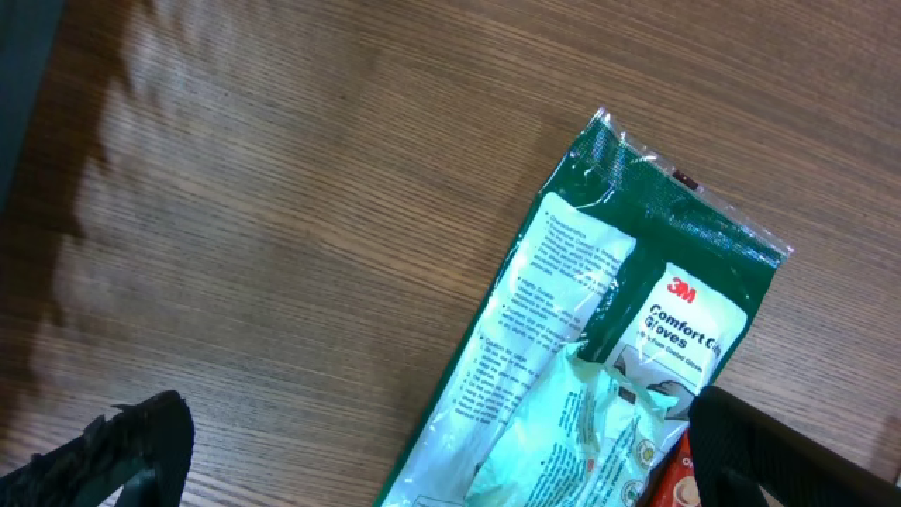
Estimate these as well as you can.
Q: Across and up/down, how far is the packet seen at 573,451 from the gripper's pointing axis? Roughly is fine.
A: Right by 2 inches / down by 4 inches.
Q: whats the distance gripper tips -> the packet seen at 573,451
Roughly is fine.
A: Approx. 5 inches.
